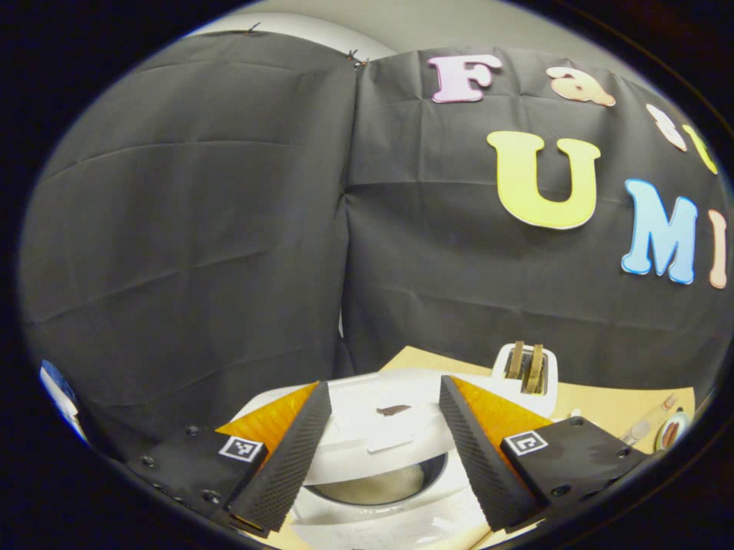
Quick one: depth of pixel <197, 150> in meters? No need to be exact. 0.37 m
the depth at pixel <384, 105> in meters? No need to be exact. 0.62 m
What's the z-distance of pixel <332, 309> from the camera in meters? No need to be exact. 0.74 m
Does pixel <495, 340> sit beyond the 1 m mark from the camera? no
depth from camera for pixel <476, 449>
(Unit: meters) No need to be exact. 0.07 m
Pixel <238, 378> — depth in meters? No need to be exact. 0.54 m
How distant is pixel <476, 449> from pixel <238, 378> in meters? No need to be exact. 0.65 m
